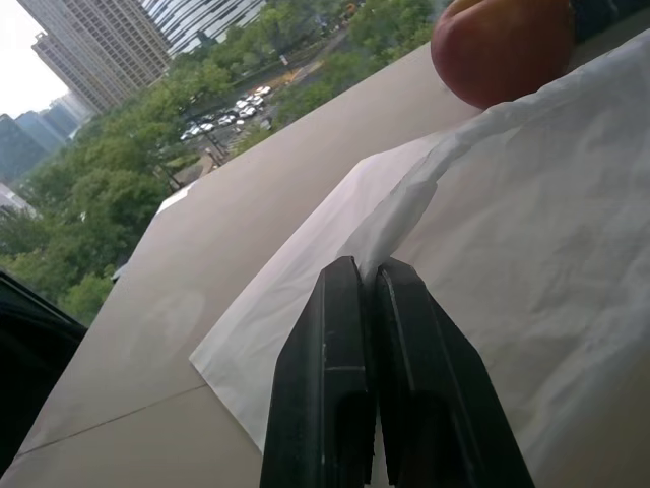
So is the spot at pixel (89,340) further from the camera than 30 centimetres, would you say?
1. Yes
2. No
1
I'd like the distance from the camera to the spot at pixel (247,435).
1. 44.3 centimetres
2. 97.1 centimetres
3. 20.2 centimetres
3
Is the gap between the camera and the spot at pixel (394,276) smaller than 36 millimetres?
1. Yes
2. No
2
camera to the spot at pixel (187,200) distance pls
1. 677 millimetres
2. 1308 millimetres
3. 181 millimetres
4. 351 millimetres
1
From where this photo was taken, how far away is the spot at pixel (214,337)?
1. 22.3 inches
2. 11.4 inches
2
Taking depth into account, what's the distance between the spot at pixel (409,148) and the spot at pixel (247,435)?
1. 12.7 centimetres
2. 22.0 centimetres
2
